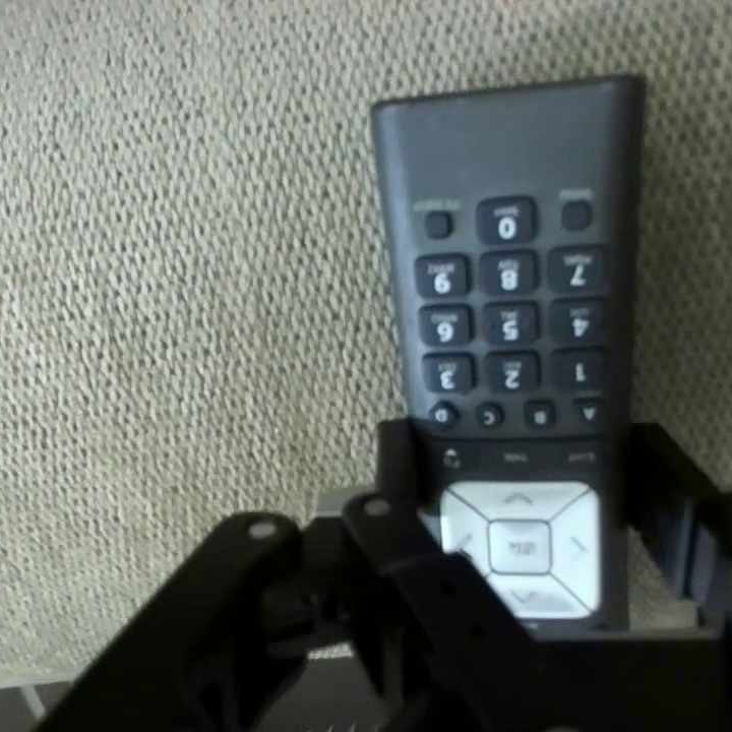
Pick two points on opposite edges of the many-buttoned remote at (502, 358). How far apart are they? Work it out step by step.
Physical span ≈ 4.3 cm
Endpoints: (403, 365), (630, 351)
Span in the image = sqrt((630 - 403)^2 + (365 - 351)^2) = 227 px
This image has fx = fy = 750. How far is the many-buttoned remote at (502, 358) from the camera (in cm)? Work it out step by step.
Distance = focal length * physical span / span in the image = 750 * 4.3 / 227 = 14.2 cm
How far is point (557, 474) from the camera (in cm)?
15.0
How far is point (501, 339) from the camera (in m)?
0.141
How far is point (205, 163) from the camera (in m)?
0.174
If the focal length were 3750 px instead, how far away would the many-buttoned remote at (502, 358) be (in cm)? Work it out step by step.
Distance = focal length * physical span / span in the image = 3750 * 4.3 / 227 = 71.0 cm
